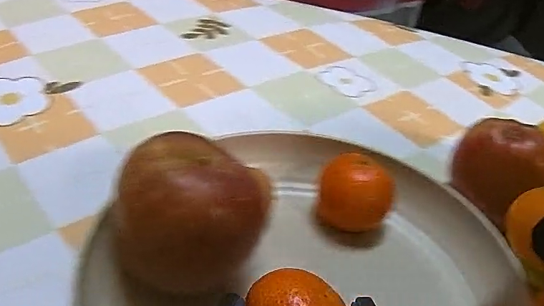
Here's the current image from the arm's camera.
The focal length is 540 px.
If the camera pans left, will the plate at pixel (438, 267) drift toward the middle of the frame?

no

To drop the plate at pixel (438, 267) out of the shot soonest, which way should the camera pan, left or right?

left

